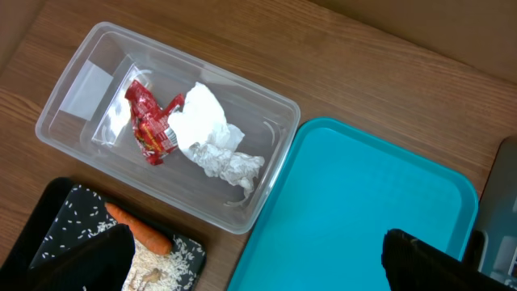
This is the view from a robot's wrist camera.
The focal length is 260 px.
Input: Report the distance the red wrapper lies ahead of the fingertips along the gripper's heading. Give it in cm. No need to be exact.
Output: About 30 cm.
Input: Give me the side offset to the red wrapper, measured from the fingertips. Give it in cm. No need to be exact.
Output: 16 cm left.
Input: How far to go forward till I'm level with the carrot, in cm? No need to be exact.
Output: About 22 cm.
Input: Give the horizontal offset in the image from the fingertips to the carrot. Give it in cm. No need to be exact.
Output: 16 cm left.
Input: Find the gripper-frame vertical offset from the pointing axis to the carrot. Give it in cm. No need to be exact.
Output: 23 cm down.
